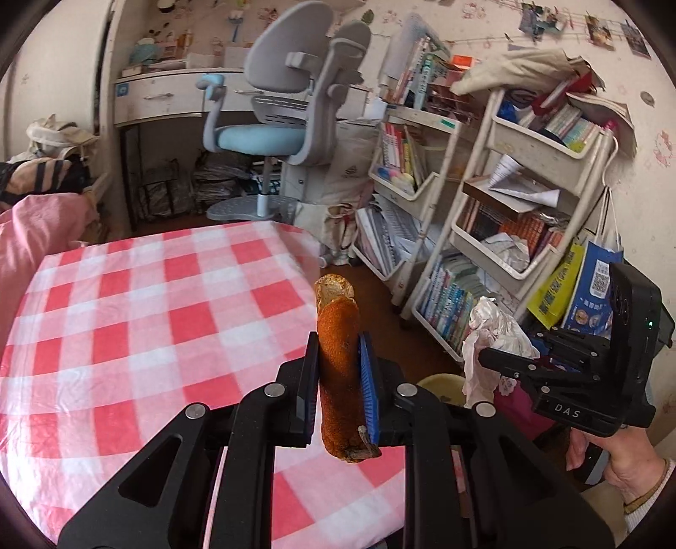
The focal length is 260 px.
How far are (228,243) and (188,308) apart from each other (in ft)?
0.49

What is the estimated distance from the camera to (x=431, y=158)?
0.86 metres

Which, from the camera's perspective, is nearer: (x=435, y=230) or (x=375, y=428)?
(x=375, y=428)

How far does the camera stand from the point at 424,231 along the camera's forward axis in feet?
2.59

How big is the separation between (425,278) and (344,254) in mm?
437

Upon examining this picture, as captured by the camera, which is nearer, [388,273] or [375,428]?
[375,428]

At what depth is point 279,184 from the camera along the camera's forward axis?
1.34m

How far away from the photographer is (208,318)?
28.2cm

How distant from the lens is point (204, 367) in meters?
0.23

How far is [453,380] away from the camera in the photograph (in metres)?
0.47

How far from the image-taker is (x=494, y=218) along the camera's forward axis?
61.1cm

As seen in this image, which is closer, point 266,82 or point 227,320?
point 227,320

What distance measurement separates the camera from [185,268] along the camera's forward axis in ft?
1.11

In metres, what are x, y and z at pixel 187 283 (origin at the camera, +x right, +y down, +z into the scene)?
(-0.205, 0.012, 0.318)

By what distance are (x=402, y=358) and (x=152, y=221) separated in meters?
1.40

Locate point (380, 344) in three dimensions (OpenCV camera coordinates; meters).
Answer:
(0.150, 0.237, 0.851)

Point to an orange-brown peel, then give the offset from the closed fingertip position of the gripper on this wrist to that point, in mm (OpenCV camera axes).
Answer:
(337, 368), offset (1, 4, -26)

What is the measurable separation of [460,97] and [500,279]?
0.55 metres
